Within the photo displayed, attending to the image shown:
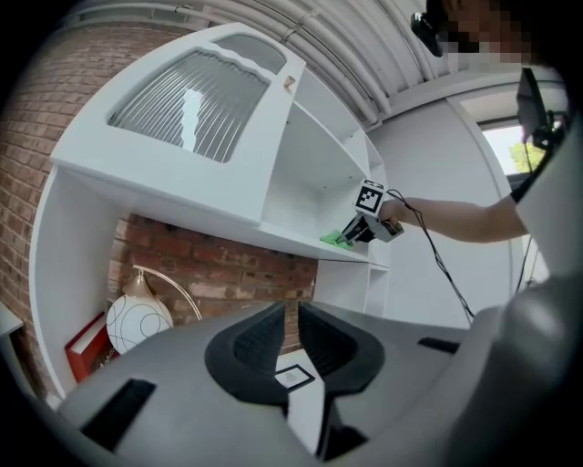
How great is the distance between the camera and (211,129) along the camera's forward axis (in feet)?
0.47

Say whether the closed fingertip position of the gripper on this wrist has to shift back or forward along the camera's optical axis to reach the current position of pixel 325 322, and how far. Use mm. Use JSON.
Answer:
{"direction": "back", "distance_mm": 36}

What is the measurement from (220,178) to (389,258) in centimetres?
76.5

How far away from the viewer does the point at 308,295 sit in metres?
0.66

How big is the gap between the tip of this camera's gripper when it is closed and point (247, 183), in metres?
0.14

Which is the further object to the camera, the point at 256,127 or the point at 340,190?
the point at 340,190

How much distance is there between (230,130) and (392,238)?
41.5 cm

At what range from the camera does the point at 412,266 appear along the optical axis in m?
0.74

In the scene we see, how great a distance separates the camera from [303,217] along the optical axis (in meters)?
0.58

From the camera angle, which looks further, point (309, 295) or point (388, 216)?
point (309, 295)

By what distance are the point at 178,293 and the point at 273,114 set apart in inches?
20.57

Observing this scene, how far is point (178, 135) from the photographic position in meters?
0.12

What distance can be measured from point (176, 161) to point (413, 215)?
17.78 inches

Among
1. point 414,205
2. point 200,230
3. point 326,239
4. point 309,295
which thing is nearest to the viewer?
point 414,205

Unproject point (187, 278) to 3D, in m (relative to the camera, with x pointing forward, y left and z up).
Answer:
(0.357, 0.323, -0.140)

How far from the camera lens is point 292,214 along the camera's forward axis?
21.41 inches

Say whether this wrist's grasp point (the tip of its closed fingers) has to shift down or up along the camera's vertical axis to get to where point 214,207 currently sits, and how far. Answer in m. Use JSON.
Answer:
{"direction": "up", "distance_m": 0.082}

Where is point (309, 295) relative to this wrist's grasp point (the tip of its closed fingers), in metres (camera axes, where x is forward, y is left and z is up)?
(0.556, -0.084, -0.261)

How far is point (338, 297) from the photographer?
1.578 ft

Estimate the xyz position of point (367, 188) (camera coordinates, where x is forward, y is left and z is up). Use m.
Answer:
(0.291, -0.180, 0.107)

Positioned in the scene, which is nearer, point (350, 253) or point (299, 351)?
point (350, 253)

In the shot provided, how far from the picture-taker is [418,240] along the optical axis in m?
0.75

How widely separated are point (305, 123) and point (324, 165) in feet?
0.60

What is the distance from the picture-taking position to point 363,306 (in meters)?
0.40

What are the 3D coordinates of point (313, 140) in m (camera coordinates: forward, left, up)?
(0.365, -0.068, 0.283)

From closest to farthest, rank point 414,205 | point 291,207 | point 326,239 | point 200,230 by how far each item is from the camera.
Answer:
point 414,205 → point 200,230 → point 326,239 → point 291,207

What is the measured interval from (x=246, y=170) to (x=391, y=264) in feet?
3.57
